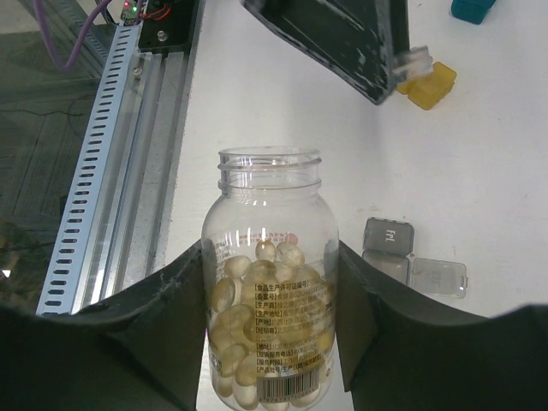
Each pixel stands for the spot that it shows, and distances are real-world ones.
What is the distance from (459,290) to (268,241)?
212mm

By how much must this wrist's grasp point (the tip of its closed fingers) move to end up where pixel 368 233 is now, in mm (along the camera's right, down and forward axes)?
(81, 4, 134)

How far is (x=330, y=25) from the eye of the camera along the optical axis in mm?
163

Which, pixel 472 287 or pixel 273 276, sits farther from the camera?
pixel 472 287

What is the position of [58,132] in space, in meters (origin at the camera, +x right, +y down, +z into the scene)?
(-0.859, -0.300, 1.308)

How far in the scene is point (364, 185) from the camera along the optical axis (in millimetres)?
323

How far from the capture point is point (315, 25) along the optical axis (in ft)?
0.545

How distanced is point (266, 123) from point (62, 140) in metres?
1.251

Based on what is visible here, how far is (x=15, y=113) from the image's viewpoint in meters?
1.389

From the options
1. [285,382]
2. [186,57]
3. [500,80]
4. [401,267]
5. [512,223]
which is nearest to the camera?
[285,382]

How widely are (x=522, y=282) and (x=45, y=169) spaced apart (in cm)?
147.7

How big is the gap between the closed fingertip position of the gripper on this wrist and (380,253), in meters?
0.155

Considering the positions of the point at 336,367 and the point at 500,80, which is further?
the point at 500,80

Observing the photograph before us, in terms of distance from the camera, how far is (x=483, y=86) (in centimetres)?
34.3

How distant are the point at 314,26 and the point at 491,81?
274 millimetres

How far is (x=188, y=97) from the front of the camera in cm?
39.6

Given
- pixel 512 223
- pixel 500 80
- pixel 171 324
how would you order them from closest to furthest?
pixel 171 324 → pixel 512 223 → pixel 500 80

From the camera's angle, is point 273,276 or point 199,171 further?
point 199,171

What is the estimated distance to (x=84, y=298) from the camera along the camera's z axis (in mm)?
326

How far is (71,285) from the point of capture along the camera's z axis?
0.332 metres

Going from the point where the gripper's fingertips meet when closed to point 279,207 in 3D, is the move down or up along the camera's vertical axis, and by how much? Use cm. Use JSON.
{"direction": "up", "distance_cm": 1.8}

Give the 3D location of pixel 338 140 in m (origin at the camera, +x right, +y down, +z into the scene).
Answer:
(0.065, -0.069, 0.344)

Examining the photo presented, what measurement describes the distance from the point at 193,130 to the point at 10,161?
4.384ft

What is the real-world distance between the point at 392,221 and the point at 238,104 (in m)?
0.215

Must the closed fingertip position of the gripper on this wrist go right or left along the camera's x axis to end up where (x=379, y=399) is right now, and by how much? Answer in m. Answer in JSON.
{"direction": "right", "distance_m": 0.027}

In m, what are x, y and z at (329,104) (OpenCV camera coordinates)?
(0.059, -0.112, 0.361)

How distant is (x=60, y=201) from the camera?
3.889 feet
